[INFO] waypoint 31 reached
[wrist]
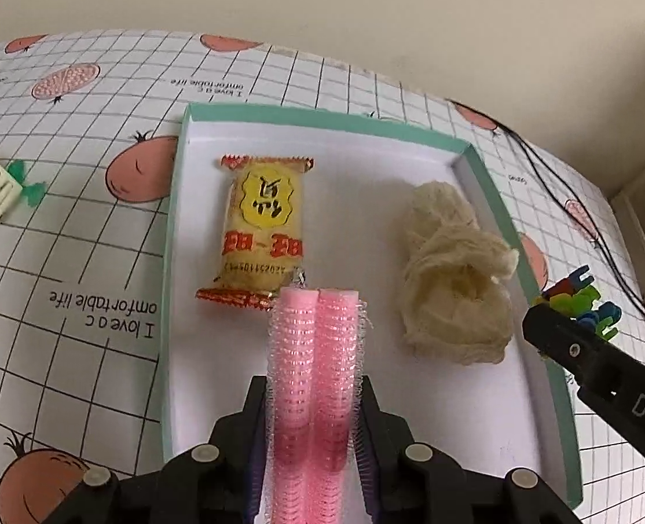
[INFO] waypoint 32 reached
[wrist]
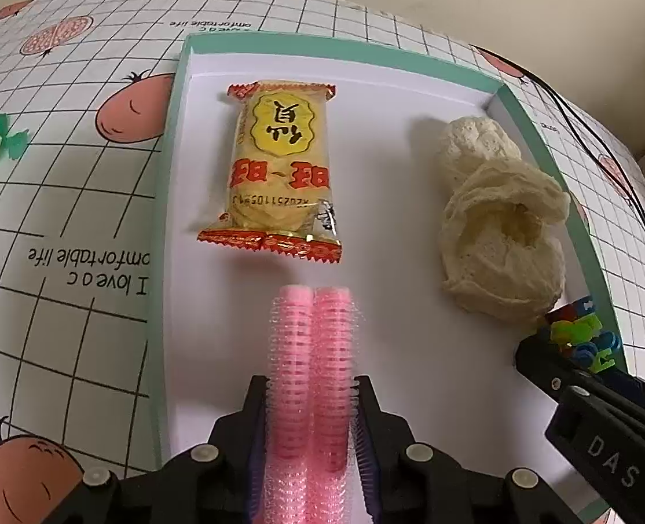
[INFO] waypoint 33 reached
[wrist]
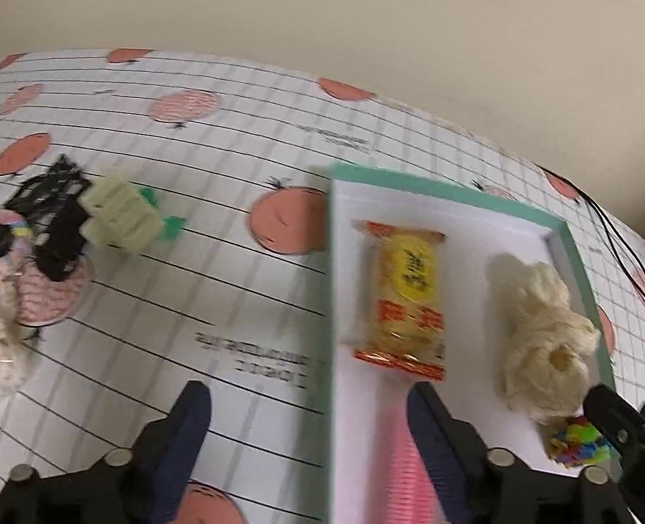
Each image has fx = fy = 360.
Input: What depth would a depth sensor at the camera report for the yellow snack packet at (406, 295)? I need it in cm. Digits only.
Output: 19.8
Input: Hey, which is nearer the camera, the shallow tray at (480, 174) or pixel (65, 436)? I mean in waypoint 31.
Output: pixel (65, 436)
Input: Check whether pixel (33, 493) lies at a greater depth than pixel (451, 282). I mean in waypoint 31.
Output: No.
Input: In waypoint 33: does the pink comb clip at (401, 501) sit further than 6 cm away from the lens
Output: Yes.
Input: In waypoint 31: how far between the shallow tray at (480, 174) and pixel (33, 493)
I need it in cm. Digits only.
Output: 36.2
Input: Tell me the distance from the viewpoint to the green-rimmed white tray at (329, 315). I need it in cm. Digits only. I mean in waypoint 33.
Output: 19.3
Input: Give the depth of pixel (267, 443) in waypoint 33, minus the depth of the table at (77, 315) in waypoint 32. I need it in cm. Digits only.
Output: 4.7
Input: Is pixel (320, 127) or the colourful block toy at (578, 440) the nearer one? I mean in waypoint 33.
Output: colourful block toy at (578, 440)
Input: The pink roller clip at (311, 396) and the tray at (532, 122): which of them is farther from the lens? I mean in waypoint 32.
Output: tray
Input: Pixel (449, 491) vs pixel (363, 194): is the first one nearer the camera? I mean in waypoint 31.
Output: Yes.
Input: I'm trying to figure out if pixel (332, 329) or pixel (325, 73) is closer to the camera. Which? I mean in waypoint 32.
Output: pixel (332, 329)
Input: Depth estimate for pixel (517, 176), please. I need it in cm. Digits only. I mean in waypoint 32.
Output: 14.2
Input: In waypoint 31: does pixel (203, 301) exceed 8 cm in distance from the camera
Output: Yes.
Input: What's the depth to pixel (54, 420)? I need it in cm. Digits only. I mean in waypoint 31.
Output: 12.2
